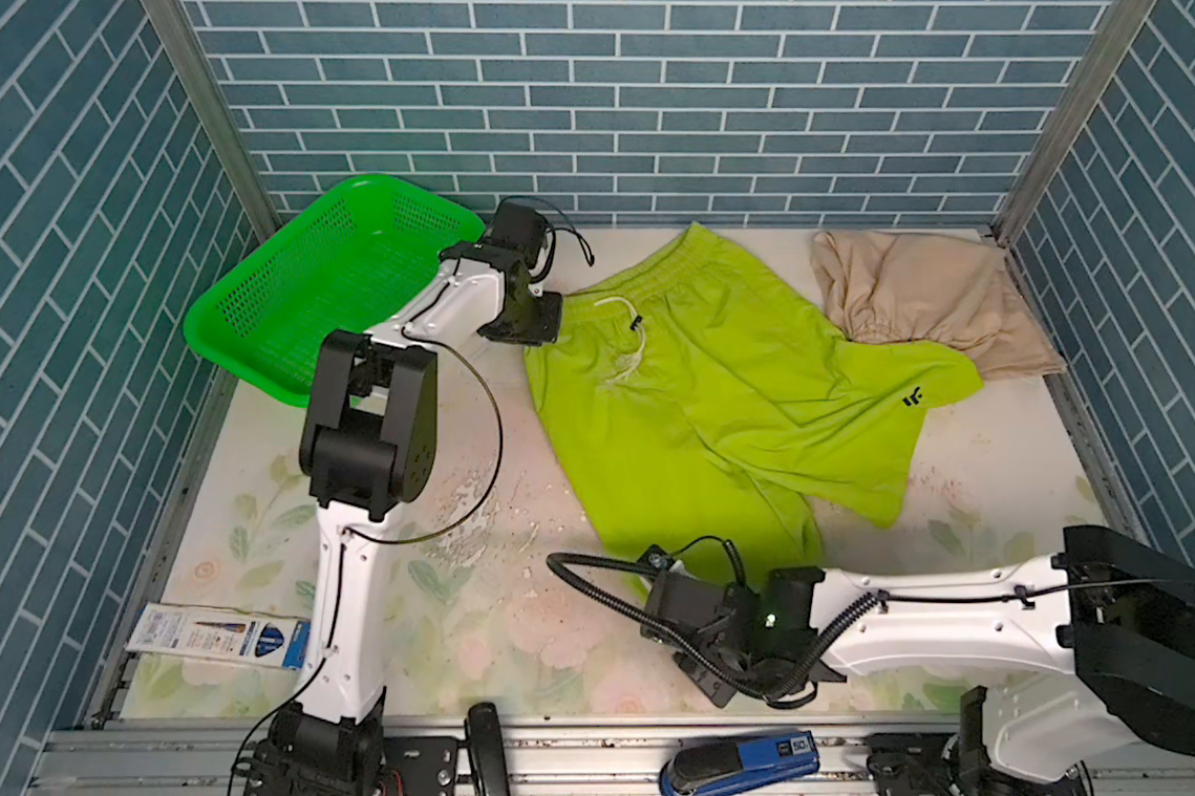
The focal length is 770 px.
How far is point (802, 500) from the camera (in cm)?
93.3
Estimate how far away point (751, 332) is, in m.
1.10
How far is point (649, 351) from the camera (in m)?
1.06
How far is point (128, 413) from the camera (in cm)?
91.8
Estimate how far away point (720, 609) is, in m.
0.64
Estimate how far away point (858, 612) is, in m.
0.53
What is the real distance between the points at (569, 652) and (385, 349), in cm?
42.3
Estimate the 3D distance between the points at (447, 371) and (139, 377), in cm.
37.0
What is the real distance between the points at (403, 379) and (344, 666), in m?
0.25
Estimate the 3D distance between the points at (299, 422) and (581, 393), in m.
0.38
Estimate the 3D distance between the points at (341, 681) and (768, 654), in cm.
35.2
